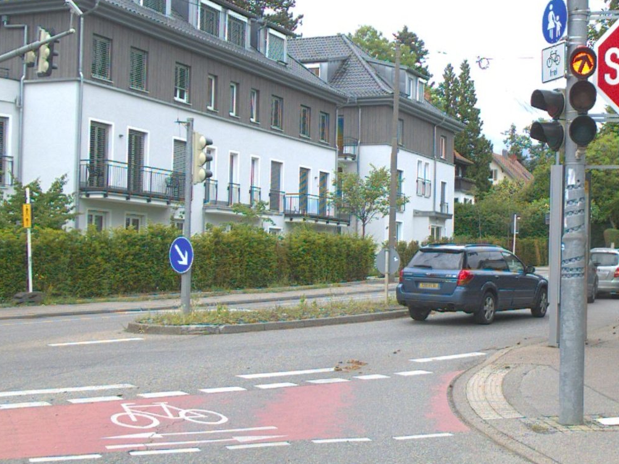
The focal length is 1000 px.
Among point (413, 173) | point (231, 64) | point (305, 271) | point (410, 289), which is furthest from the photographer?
point (413, 173)

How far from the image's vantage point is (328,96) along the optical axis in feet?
172

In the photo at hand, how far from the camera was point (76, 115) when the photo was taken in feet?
118

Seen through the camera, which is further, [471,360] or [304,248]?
[304,248]

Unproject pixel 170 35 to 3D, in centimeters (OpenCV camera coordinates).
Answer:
(-543, -737, 4008)

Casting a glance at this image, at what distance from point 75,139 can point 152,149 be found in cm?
429

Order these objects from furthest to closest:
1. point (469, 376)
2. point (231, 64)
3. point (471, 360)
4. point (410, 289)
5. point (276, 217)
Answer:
point (276, 217)
point (231, 64)
point (410, 289)
point (471, 360)
point (469, 376)

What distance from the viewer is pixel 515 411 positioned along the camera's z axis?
30.9 feet

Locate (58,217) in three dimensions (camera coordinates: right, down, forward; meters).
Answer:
(-8.05, -0.45, 33.15)

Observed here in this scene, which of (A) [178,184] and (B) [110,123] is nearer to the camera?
(B) [110,123]

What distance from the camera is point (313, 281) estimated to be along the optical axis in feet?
122

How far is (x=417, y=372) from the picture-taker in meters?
12.3

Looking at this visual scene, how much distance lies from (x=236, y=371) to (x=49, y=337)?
19.2ft

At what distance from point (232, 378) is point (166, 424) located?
110 inches

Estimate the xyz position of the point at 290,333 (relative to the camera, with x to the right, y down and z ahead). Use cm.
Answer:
(-33, 167, 1727)

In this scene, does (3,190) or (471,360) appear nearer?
(471,360)

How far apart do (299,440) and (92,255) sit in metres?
22.3

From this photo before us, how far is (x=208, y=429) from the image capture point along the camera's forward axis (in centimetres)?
853

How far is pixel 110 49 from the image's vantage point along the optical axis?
38003mm

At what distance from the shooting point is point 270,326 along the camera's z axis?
58.5ft

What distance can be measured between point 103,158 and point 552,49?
30404 millimetres

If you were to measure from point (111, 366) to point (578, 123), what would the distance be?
22.4 ft

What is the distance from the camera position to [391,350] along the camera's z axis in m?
14.7
